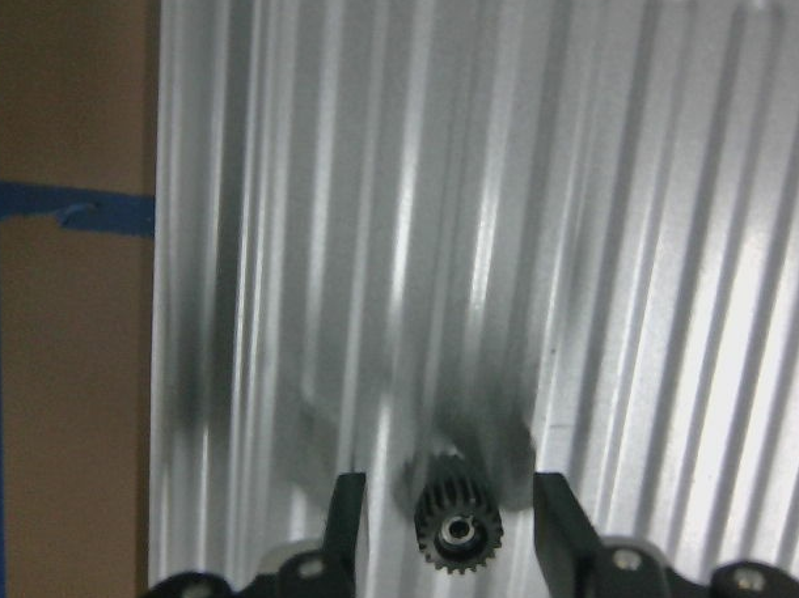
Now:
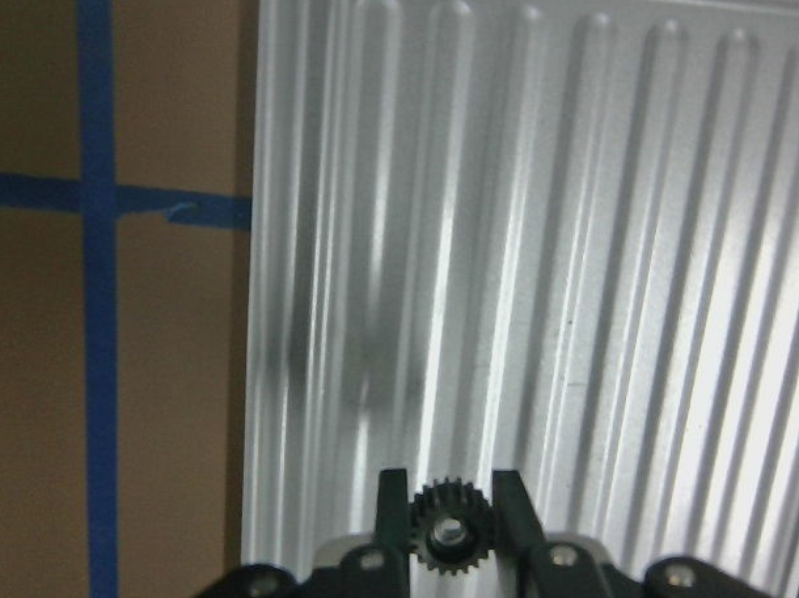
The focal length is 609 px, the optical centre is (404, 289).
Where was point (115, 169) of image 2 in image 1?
out of view
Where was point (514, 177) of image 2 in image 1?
[484, 174]
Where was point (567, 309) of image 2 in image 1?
[550, 335]
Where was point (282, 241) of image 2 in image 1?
[199, 250]
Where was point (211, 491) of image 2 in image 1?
[120, 551]
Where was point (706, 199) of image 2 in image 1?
[719, 203]
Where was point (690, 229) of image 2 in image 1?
[699, 239]
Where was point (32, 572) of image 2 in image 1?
out of view
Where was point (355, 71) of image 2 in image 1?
[288, 41]
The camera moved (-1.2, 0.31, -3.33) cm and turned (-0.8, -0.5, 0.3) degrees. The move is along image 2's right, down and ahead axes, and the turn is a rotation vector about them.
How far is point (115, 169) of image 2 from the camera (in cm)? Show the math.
In image 1: out of view, so can't triangulate
Depth ≈ 17.9 cm
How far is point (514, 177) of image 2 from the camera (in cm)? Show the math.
In image 1: (484, 174)
Lens distortion: small
With the camera's turn undone = (484, 174) rotated by (0.8, 0.5, -0.3) degrees = (489, 165)
Parallax in x = 489 - 514 = -25 px
Pixels from centre = 489 - 404 = 85 px
Depth = (focal length * move right - pixels from centre * move ahead) / parallax = (609 * (-1.2) - 85 * (-3.33)) / (-25) = (-730.8 - (-283.05)) / (-25) = -447.75 / (-25) = 17.9 cm
